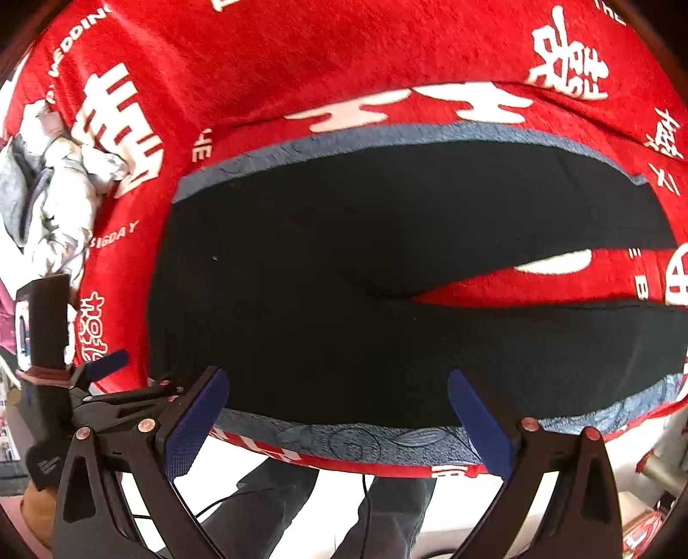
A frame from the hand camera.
viewer distance to the pants at <344, 301>:
9.2 inches.
the spot at pixel <167, 156> depth beyond the spot at pixel <179, 314>:
5.5 inches.
3D distance between the spot at pixel <167, 156> and the pants at <344, 301>:
19.2 inches.
the spot at pixel <475, 225> depth from viewpoint:
8.5 inches.
extra camera distance the spot at pixel <219, 104> compared to the spot at pixel <481, 158>:
4.0 inches.
Euclidean distance the spot at pixel <475, 225> to the spot at pixel <179, 314>:
12.8 inches.
range the spot at pixel <353, 313> to the spot at pixel <406, 110>:
10.8 inches.
